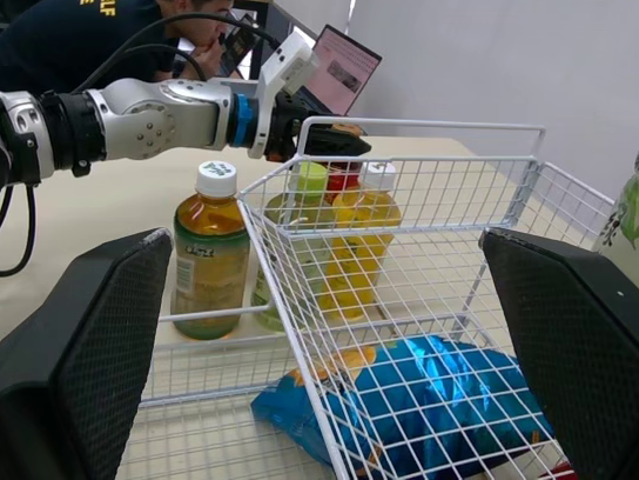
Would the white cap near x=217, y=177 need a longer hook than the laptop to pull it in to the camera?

no

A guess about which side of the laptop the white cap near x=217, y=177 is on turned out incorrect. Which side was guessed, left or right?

right

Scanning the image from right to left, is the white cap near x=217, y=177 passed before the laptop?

no

